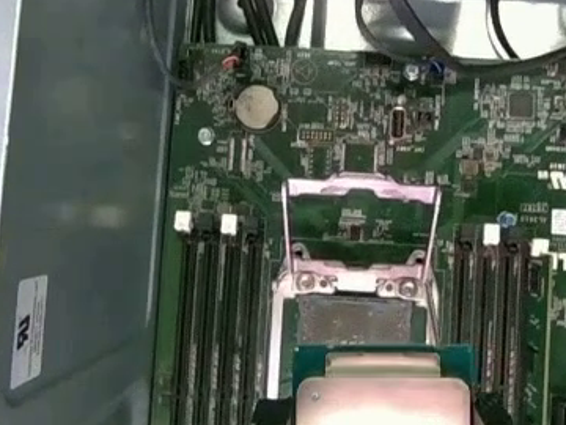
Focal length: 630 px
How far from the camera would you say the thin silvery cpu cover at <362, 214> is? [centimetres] 28.7 centimetres, roughly.
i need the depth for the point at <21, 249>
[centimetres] Looks like 18.1 centimetres.
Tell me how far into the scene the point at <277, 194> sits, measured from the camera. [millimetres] Somewhere near 292 millimetres.
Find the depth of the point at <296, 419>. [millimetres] Its depth is about 149 millimetres.
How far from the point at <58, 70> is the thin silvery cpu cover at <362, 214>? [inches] approx 5.8 inches
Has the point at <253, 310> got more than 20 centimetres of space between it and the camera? yep
